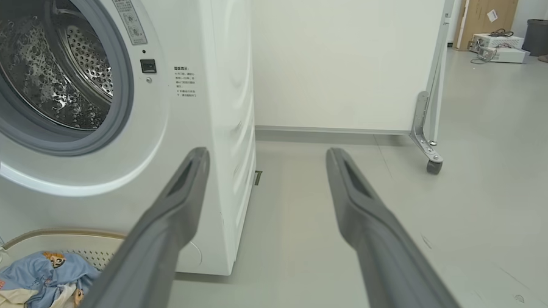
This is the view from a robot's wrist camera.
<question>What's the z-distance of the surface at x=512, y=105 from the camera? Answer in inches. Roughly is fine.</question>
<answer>60 inches.</answer>
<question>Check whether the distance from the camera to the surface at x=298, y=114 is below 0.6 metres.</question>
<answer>Nope.</answer>
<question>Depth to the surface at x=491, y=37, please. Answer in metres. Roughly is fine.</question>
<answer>2.41 metres.</answer>
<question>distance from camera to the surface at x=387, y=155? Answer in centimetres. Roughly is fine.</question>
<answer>111 centimetres.</answer>
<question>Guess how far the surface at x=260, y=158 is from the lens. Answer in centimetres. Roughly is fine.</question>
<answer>110 centimetres.</answer>
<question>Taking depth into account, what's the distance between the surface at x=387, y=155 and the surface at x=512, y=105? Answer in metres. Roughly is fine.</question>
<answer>0.93 metres.</answer>
